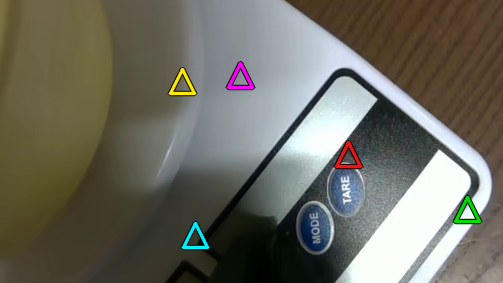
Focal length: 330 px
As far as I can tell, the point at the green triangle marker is 9.6 cm from the camera.
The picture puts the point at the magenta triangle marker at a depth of 9.8 cm.
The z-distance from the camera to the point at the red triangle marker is 9.6 cm.
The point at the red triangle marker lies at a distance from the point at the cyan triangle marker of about 5.0 cm.
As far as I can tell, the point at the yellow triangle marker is 8.9 cm from the camera.
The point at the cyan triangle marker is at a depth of 9.6 cm.
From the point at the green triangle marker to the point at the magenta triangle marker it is 7.9 cm.
